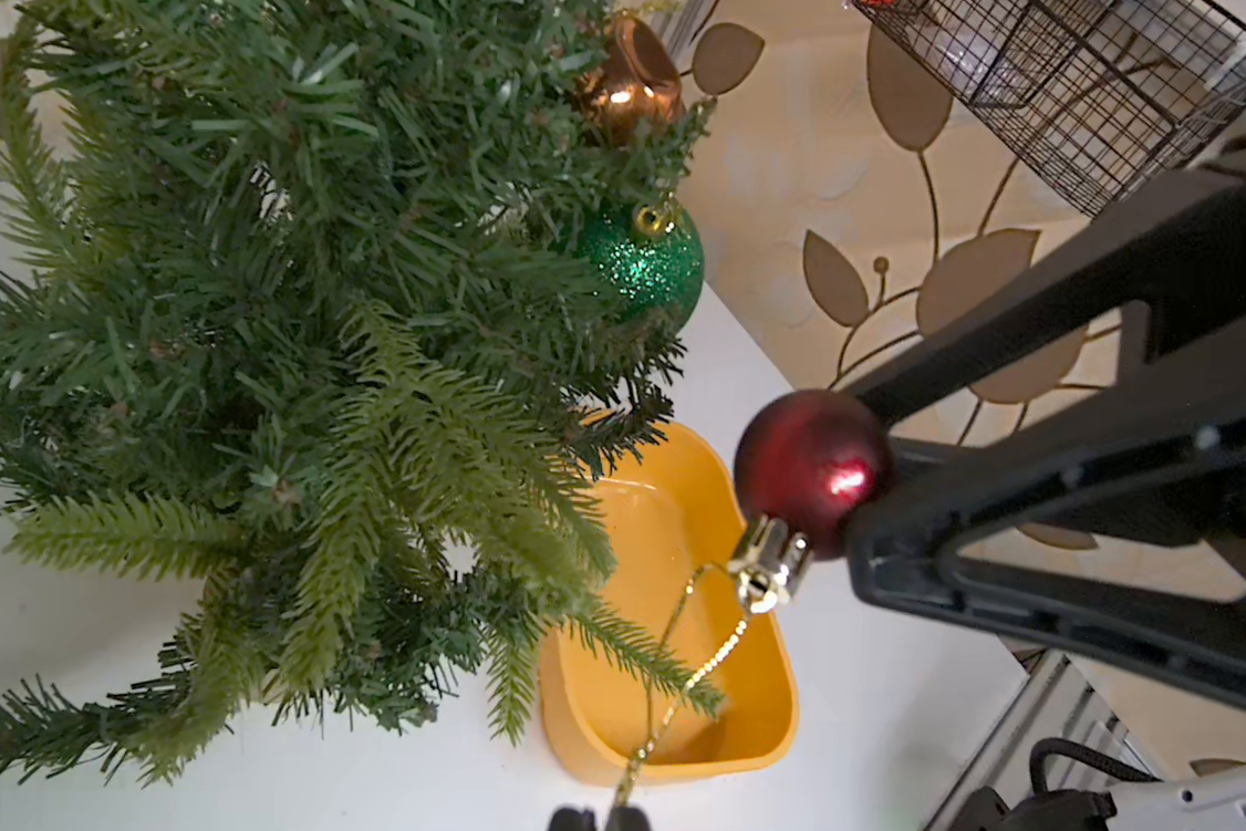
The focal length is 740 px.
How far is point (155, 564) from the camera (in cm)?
19.8
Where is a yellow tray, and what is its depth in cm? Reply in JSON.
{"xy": [673, 518], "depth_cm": 59.3}
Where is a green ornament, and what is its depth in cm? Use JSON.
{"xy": [643, 250], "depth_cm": 23.3}
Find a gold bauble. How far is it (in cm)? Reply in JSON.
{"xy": [636, 89], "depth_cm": 20.8}
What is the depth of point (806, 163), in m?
0.792
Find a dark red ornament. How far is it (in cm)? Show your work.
Pixel: (813, 453)
Edges: (777, 518), (853, 399)
Span in pixels = √((853 - 777)² + (518 - 399)²) = 141 px
True span ≈ 2.4 cm
Distance = focal length · true span / span in pixels = 740 · 2.4 / 141 = 12.6 cm
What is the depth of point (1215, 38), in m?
0.515
